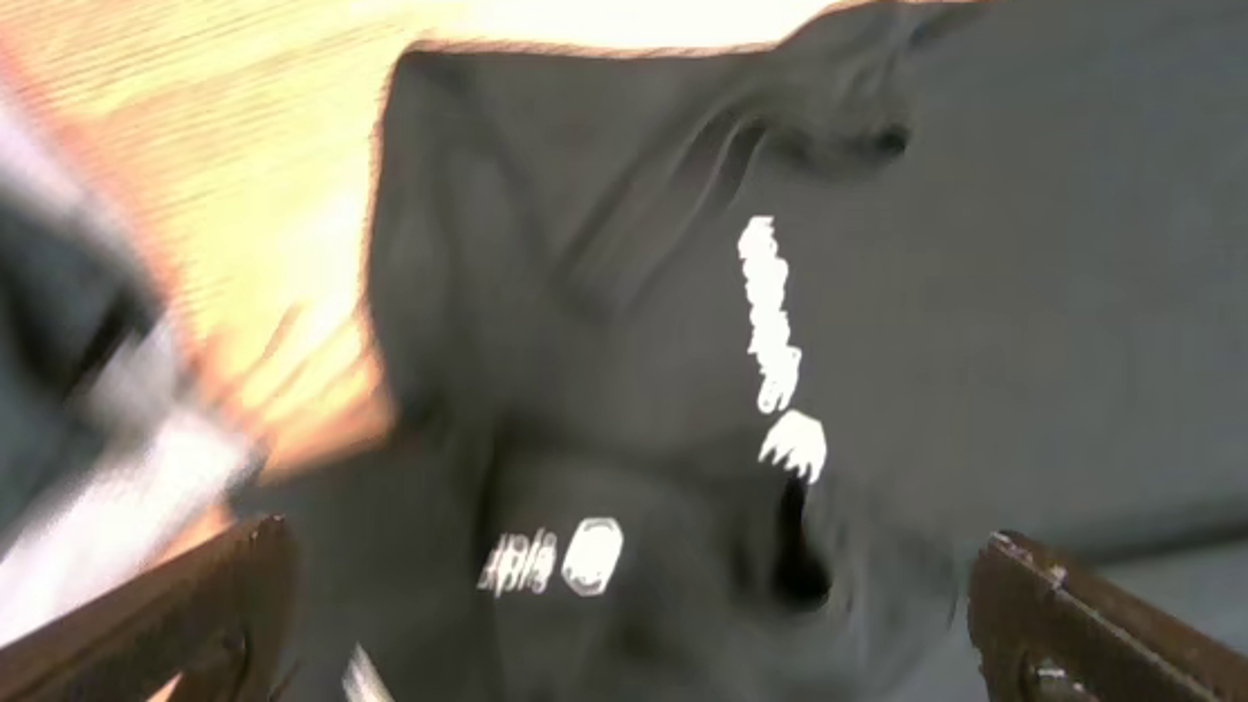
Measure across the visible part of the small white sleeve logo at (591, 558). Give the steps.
Physical size ≈ 2.9 cm
Edges: (579, 595), (605, 518)
Size in the image = √((605 - 579)² + (595 - 518)²) = 81 px
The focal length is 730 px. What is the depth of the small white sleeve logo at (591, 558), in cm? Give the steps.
Depth = focal length · physical size / size in the image = 730 · 2.9 / 81 = 26.1 cm
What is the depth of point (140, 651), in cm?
6.6
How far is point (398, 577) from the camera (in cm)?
25.6
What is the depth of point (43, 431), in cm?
18.5
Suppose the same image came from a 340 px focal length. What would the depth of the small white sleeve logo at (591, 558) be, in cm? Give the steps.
Depth = focal length · physical size / size in the image = 340 · 2.9 / 81 = 12.2 cm
